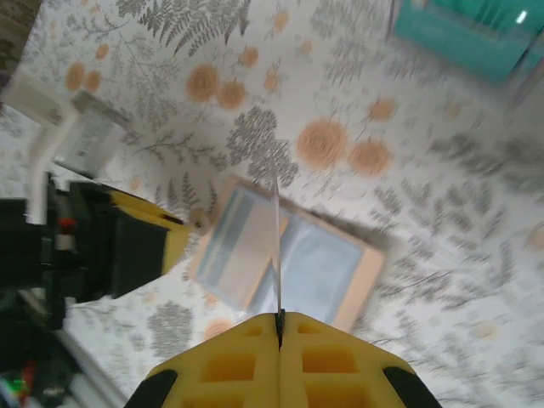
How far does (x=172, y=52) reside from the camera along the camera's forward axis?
1.177 ft

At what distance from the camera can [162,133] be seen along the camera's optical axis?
352 mm

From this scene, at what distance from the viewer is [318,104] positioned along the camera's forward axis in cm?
27.8

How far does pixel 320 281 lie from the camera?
252mm

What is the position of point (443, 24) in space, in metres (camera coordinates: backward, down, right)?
(-0.216, -0.118, 0.111)

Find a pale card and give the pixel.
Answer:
[277,246]

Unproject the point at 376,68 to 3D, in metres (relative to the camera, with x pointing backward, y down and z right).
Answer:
(-0.260, -0.107, 0.081)

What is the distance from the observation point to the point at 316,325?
0.08 m

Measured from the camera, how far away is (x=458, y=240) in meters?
0.22

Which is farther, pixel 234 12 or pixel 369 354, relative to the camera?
pixel 234 12

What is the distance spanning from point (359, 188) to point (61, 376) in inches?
15.14

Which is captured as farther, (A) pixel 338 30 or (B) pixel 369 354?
(A) pixel 338 30

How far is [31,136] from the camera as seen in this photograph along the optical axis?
0.46 metres

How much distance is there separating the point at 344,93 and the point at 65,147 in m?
0.20

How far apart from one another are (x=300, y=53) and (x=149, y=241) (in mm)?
203

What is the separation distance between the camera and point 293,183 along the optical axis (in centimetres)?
28.1

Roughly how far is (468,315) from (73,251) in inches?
9.73

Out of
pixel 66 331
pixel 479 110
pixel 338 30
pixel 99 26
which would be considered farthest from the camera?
pixel 99 26
